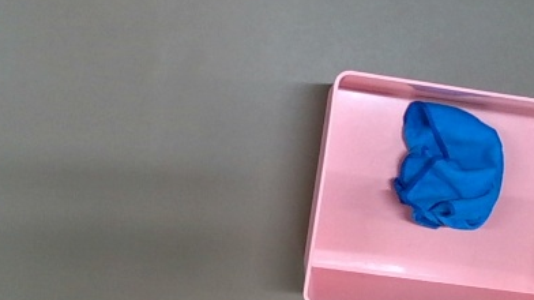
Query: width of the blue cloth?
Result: 0.108 m
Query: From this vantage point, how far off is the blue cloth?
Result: 0.585 m
